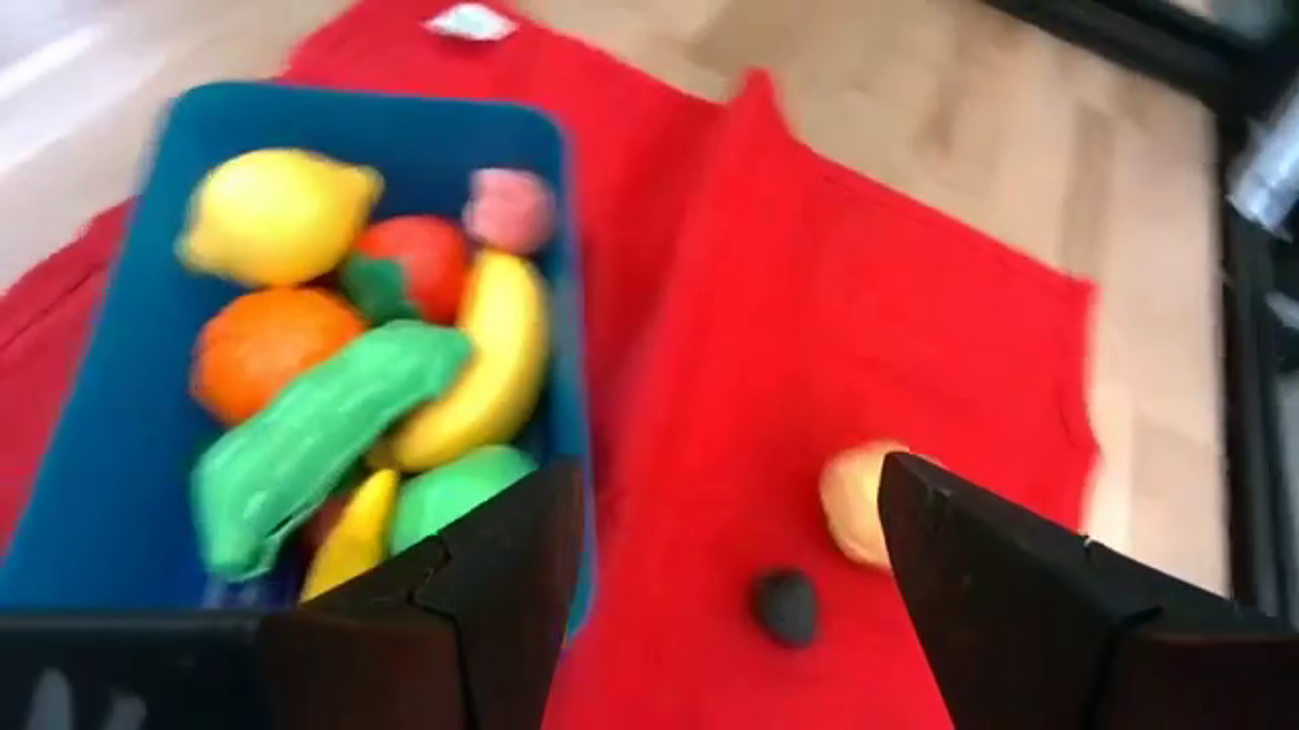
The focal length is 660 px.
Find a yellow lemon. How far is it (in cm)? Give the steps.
Position in the image: (275, 213)
Edge pixels: (263, 284), (298, 149)
Apparent span = √((298 − 263)² + (284 − 149)²) = 139 px
True span ≈ 4.6 cm
Distance from the camera = focal length × true span ÷ apparent span = 660 × 4.6 ÷ 139 = 21.8 cm
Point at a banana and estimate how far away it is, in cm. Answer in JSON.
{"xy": [488, 366], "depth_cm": 21.8}
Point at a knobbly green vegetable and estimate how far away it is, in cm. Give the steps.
Position in the image: (323, 439)
Edge pixels: (200, 548), (422, 323)
Apparent span = √((422 − 200)² + (548 − 323)²) = 316 px
True span ≈ 8.3 cm
Distance from the camera = focal length × true span ÷ apparent span = 660 × 8.3 ÷ 316 = 17.3 cm
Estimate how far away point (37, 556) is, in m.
0.160
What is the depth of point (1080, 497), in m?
0.284
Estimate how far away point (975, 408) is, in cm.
29.5
